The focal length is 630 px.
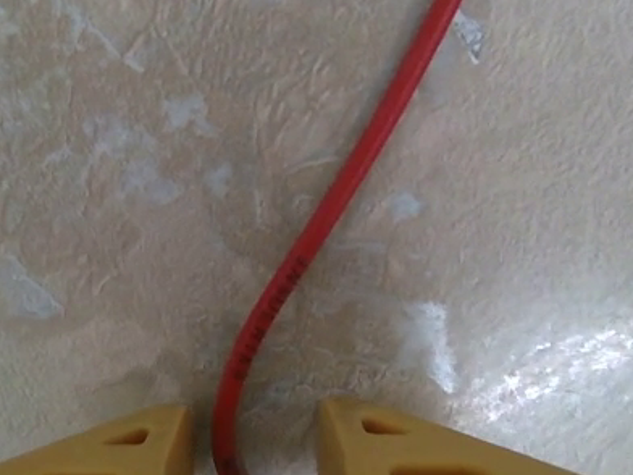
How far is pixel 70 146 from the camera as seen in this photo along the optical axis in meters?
0.083

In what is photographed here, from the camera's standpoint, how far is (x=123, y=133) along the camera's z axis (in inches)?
3.27

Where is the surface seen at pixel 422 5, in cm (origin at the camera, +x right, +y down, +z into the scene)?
(1.4, -3.0, 8.1)

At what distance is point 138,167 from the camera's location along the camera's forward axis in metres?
0.084

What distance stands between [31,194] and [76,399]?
32 mm

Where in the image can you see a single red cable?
(381, 121)

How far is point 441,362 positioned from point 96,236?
0.172ft

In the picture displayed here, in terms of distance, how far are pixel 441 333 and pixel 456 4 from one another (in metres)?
0.045

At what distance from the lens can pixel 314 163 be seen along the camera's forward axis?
86 mm

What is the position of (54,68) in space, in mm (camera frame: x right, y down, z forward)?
(-35, -23, 80)

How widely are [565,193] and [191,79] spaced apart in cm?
5.3

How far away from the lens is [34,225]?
0.085m

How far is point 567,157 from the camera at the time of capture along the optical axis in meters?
0.088

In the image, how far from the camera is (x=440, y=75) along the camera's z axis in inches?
3.30

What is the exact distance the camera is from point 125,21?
79 millimetres
